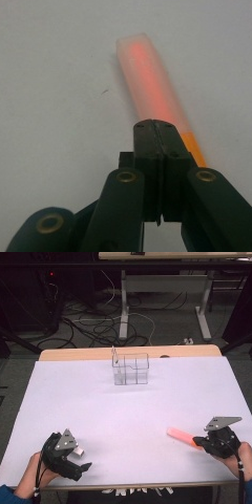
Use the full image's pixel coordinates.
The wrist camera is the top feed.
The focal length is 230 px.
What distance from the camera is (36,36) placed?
7.30 inches

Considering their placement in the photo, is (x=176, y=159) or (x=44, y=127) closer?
(x=176, y=159)

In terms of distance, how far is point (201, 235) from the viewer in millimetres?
62

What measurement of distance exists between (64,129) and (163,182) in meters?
0.10

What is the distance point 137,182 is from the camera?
0.225 ft

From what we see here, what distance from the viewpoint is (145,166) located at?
3.03 inches

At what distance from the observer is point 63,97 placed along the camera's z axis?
0.16m

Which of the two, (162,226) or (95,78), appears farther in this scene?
(95,78)

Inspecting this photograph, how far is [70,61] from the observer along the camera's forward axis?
17.5 centimetres

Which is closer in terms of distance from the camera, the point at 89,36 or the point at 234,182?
the point at 234,182

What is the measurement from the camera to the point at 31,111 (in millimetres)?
161

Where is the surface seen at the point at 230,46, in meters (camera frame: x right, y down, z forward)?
(0.080, -0.060, 0.175)

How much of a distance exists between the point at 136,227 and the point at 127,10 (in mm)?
184

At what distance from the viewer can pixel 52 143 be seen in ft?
0.50

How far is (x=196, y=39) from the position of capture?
17.9cm

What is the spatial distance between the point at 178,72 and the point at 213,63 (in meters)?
0.03

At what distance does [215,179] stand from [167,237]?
7.5 cm

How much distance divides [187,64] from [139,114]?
57mm

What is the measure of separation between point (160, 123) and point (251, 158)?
0.08 meters

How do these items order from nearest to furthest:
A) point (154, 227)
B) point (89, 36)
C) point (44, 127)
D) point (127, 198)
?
point (127, 198)
point (154, 227)
point (44, 127)
point (89, 36)

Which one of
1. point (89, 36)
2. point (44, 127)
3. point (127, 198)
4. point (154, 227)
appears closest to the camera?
point (127, 198)

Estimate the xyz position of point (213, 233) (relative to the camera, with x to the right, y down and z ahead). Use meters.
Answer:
(0.020, 0.025, 0.054)

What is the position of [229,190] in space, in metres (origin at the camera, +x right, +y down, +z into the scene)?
(0.029, 0.018, 0.064)
